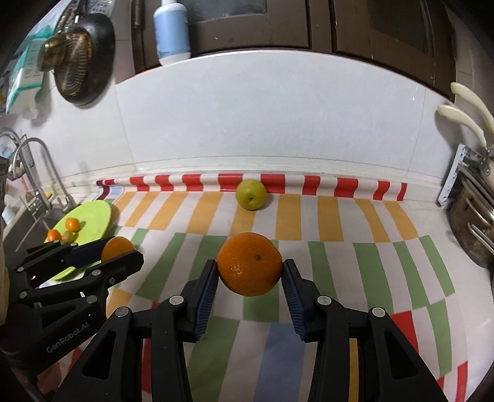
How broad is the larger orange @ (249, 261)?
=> Around 3.9 cm across.
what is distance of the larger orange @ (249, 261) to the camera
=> About 10.5 cm from the camera.
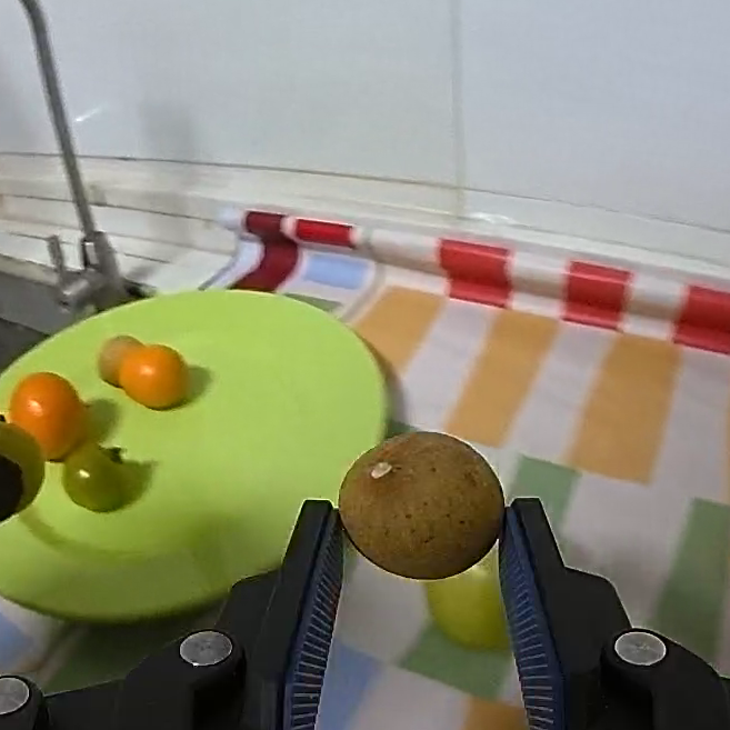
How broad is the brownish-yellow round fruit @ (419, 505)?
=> Around 2.7 cm across.
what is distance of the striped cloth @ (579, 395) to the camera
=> About 33.1 cm from the camera.
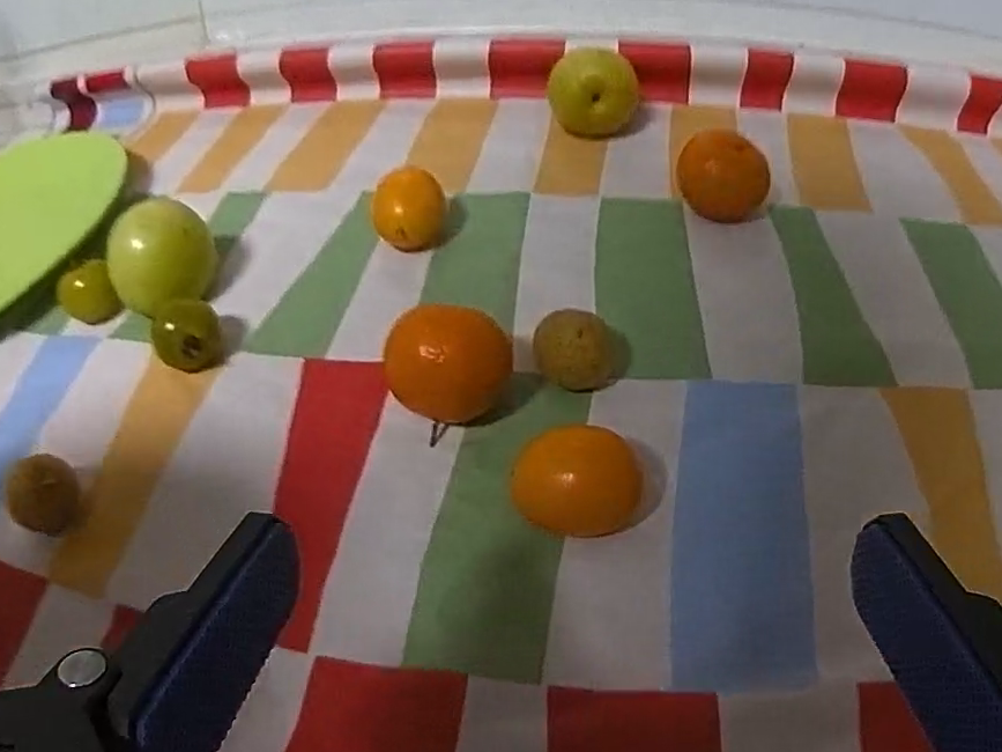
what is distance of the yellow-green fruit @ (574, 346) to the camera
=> About 22.8 cm from the camera.
